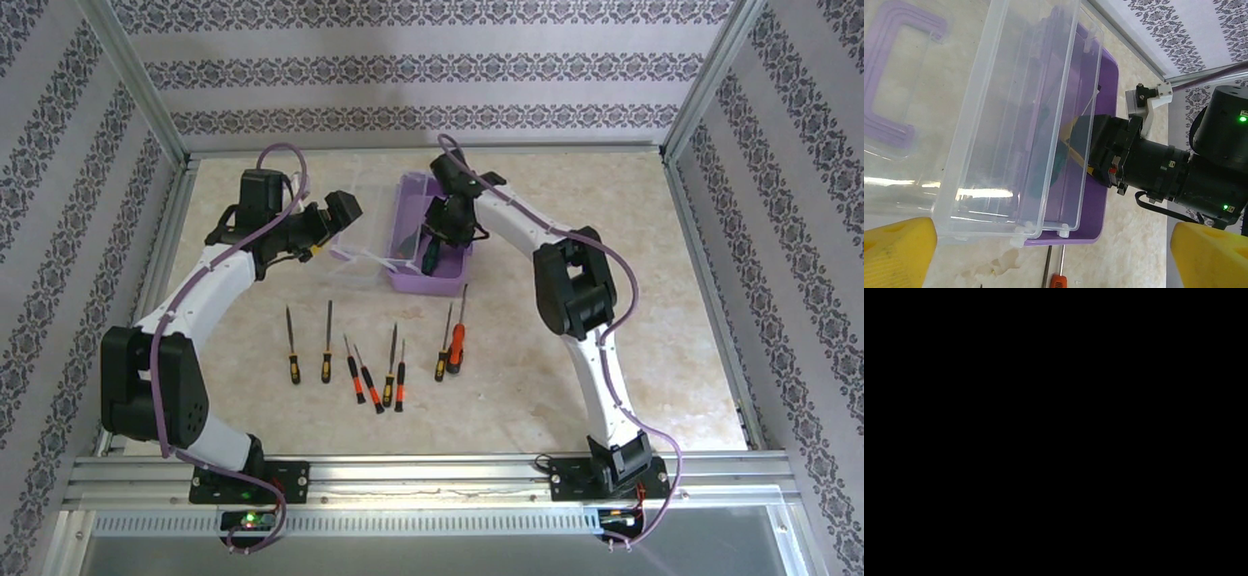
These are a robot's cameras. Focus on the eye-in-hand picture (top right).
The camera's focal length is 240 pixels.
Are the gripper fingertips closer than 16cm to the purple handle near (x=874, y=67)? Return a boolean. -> false
